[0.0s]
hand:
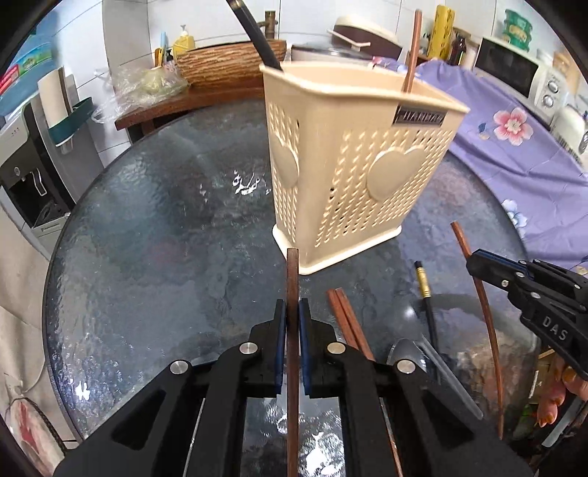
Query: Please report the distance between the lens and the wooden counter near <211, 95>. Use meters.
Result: about 0.518 meters
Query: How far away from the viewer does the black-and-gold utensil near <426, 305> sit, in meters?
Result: about 0.186 meters
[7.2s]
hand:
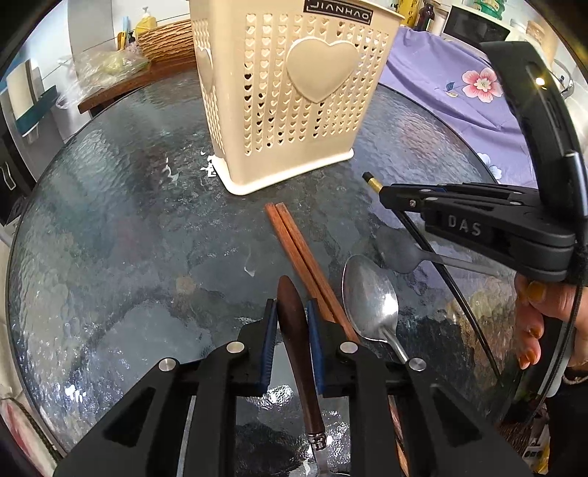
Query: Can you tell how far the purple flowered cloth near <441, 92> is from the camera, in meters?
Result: about 0.488 meters
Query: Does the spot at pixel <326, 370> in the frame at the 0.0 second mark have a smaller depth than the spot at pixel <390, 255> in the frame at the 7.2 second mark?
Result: yes
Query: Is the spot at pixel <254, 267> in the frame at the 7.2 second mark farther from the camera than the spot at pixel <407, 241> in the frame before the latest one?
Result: no
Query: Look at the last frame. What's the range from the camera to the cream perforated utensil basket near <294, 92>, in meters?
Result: about 0.118 meters
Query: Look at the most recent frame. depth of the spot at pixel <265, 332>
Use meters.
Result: about 0.090 meters
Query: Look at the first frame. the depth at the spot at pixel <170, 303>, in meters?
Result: about 0.178 meters
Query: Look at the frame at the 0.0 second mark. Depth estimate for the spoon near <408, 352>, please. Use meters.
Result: about 0.162 meters
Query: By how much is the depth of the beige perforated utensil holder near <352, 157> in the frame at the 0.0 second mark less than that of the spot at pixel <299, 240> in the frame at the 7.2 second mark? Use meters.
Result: 0.046 meters
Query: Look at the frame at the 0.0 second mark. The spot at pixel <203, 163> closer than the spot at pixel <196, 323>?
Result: no
